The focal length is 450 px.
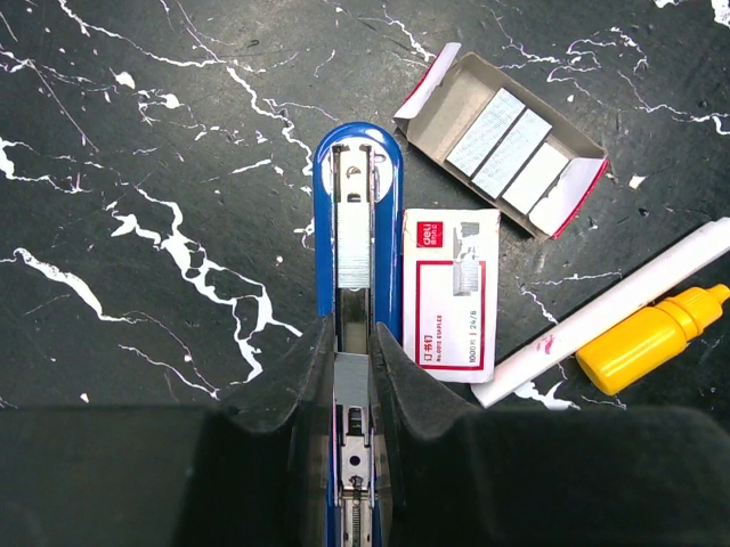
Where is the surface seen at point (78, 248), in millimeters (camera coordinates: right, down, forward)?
(-124, -12, 198)

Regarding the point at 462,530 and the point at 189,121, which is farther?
the point at 189,121

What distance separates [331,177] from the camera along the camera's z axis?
166 millimetres

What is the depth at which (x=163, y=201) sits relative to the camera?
194 millimetres

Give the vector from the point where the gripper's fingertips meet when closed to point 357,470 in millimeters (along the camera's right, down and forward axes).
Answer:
(2, 55, 20)

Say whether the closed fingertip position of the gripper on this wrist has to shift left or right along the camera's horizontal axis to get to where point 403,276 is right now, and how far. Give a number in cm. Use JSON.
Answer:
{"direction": "right", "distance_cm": 2.0}

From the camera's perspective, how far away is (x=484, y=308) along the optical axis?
17.3 centimetres

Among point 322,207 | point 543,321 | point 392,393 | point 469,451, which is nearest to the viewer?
point 469,451

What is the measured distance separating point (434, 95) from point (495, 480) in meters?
0.177

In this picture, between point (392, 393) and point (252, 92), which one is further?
point (252, 92)

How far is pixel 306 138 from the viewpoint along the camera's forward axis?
7.39 inches

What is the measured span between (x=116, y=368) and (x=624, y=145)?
239 millimetres

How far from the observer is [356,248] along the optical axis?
161mm

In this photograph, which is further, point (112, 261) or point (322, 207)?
point (112, 261)

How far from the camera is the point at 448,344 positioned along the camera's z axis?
174 mm

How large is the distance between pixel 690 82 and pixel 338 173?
0.479 ft

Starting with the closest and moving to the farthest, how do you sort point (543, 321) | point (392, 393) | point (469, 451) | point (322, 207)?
point (469, 451)
point (392, 393)
point (322, 207)
point (543, 321)

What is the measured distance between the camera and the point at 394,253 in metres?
0.168

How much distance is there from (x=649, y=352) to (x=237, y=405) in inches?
6.38

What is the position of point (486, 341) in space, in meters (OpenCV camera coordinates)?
(0.050, 0.025, 0.173)

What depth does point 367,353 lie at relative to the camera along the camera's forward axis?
0.162 m

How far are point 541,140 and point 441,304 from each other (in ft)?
0.246

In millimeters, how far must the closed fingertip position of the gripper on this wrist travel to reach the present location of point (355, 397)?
29

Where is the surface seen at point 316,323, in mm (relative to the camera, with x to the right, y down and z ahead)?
(-13, 15, 143)

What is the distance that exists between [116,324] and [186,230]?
0.054 m

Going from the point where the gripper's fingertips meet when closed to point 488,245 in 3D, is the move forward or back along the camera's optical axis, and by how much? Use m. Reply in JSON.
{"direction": "forward", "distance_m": 0.022}

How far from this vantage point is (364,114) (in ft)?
0.609
